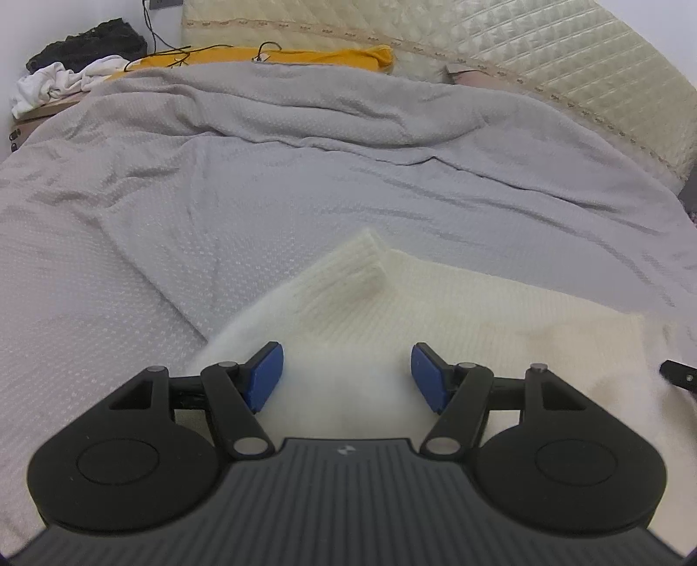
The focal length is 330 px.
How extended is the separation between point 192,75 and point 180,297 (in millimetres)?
396

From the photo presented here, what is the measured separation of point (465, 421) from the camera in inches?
2.73

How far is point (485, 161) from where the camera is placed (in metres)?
0.46

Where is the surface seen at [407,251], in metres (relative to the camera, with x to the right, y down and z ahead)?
(0.054, -0.020, 0.287)

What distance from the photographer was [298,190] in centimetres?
33.1

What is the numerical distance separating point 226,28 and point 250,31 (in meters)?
0.07

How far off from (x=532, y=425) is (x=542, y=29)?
3.068 ft

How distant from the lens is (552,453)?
0.166ft

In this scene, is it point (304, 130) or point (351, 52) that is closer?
point (304, 130)

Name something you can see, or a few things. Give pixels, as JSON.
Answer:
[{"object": "cream sweater", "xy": [458, 304]}]

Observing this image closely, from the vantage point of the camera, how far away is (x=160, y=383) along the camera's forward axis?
81 mm

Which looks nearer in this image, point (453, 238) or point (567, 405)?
point (567, 405)

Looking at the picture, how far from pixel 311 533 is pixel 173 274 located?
212 mm

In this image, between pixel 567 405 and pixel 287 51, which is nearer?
pixel 567 405

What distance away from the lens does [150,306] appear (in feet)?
0.61

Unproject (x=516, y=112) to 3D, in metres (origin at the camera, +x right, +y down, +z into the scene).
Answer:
(0.296, -0.281, 0.461)

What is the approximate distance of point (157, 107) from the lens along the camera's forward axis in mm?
351

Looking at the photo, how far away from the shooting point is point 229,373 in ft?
0.32
